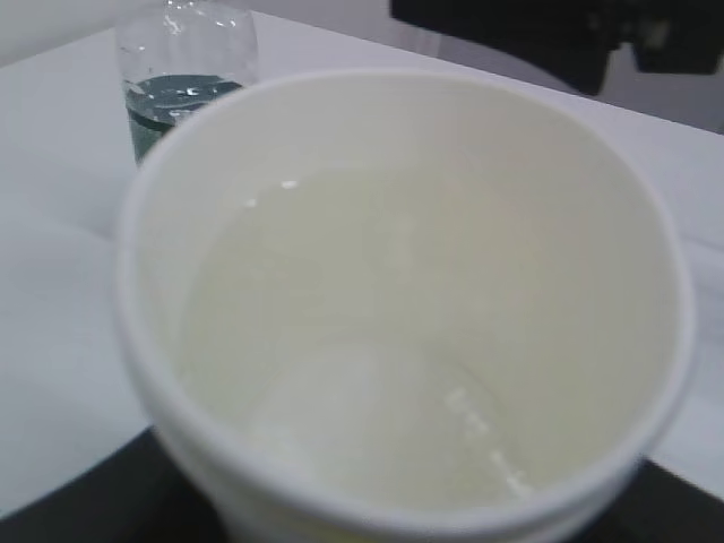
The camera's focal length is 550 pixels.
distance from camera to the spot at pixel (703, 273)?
approximately 34.8 cm

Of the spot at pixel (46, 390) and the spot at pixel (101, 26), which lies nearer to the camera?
the spot at pixel (46, 390)

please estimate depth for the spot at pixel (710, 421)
approximately 26.0 cm

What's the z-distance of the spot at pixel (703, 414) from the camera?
approximately 26.2 cm

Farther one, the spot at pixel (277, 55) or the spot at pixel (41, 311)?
the spot at pixel (277, 55)

